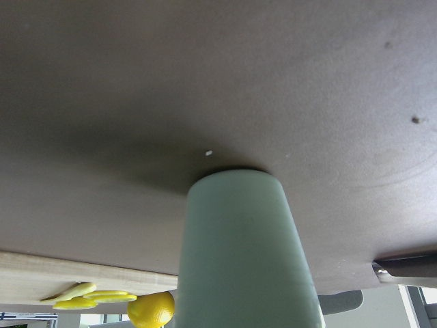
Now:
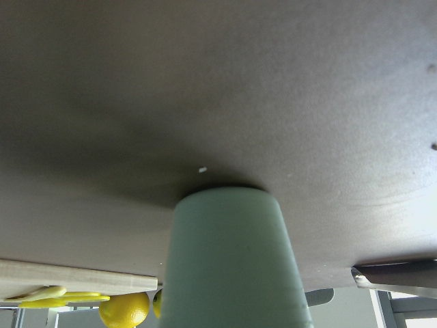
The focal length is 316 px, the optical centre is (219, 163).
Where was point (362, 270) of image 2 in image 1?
[384, 265]
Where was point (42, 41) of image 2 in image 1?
[73, 44]
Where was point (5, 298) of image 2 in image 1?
[40, 300]
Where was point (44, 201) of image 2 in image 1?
[75, 191]
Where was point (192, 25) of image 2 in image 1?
[184, 23]
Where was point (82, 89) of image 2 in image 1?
[104, 82]
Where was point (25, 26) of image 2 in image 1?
[61, 33]
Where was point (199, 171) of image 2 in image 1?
[206, 154]
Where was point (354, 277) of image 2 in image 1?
[376, 272]
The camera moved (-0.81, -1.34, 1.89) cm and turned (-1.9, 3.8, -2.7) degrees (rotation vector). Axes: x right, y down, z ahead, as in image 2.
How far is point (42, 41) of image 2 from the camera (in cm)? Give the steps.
Same point in image 1: (73, 44)
Lens distortion: small
Corrected for the turn = (73, 44) rotated by (1.9, -3.8, 2.7) degrees = (51, 20)
Parallax in y = 20 - 41 = -21 px
Pixels from centre = 20 - 163 = -143 px
Depth = (focal length * move down - pixels from centre * move ahead) / parallax = (316 * (-1.34) - (-143) * 1.89) / (-21) = (-423.44 - (-270.27)) / (-21) = -153.17 / (-21) = 7.3 cm
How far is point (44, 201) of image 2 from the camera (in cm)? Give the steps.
Same point in image 1: (75, 191)
Lens distortion: small
Corrected for the turn = (75, 191) rotated by (1.9, -3.8, 2.7) degrees = (48, 174)
Parallax in y = 174 - 201 = -27 px
Pixels from centre = 174 - 163 = 11 px
Depth = (focal length * move down - pixels from centre * move ahead) / parallax = (316 * (-1.34) - 11 * 1.89) / (-27) = (-423.44 - 20.79) / (-27) = -444.23 / (-27) = 16.5 cm
